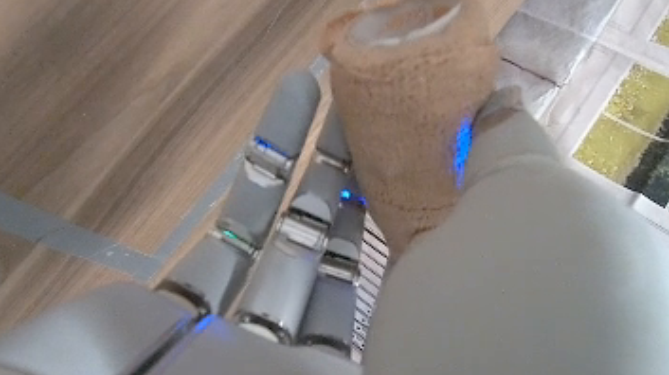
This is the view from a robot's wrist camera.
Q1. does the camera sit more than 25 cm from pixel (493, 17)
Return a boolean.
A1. true

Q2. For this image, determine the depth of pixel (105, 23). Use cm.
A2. 23.4 cm

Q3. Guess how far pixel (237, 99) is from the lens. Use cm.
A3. 32.8 cm

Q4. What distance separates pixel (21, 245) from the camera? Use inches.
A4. 10.0 in

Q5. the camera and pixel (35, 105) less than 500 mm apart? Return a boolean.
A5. true

